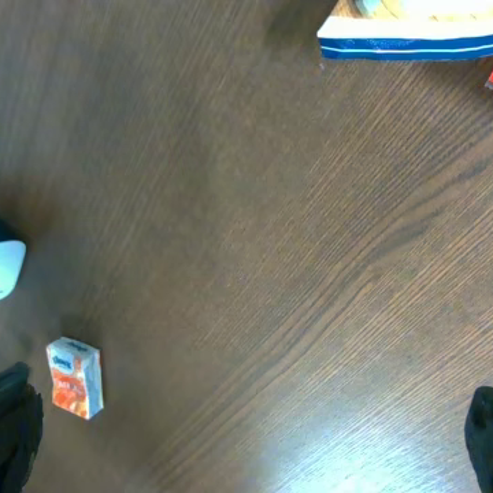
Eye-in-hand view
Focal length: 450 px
What forward distance along the gripper's axis separates the fingertips from the orange packet?
A. 11 inches
B. 58 inches
C. 20 inches
D. 34 inches
Answer: A
State the lateral offset of the orange packet with respect to the gripper tips.
A. right: 7 inches
B. left: 7 inches
Answer: B
